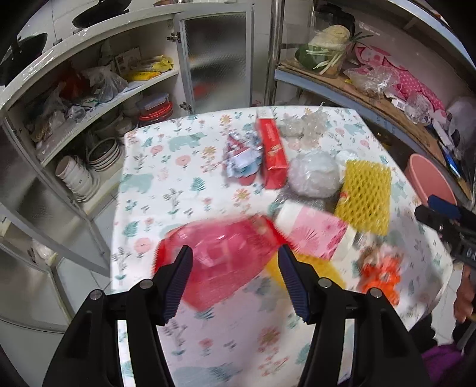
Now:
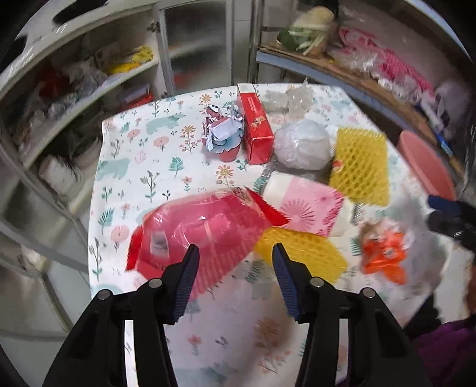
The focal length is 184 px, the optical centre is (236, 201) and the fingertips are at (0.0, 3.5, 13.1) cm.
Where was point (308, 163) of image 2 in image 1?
[318, 192]
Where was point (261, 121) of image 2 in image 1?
[277, 150]
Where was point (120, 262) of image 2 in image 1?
[143, 271]
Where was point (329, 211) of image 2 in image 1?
[333, 238]
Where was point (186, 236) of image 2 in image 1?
[206, 253]
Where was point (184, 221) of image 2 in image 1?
[204, 240]
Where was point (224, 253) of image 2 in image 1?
[237, 270]
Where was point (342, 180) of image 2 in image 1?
[347, 210]
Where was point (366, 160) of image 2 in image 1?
[370, 192]
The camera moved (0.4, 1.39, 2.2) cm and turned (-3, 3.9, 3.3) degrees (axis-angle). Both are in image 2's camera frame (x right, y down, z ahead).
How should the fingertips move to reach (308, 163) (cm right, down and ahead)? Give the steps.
Match in image 1: (318, 192)
Lens distortion: too large to triangulate
Depth ~ 17.5 cm
Right of the camera ~ 7.3 cm
Down from the camera ~ -4.0 cm
From the fingertips = (right, down, depth) - fingertips = (7.3, -4.0, 17.5) - (0.0, 3.5, 13.1) = (7.3, -7.5, 4.4) cm
Between the fingers? no
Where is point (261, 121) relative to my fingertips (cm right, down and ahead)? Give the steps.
Match in image 1: (277, 150)
Lens distortion: too large to triangulate
Depth ~ 19.1 cm
Right of the camera ~ 2.7 cm
Down from the camera ~ -9.0 cm
From the fingertips = (right, down, depth) - fingertips = (2.7, -9.0, 19.1) - (0.0, 3.5, 13.1) = (2.7, -12.5, 6.0) cm
Between the fingers? no
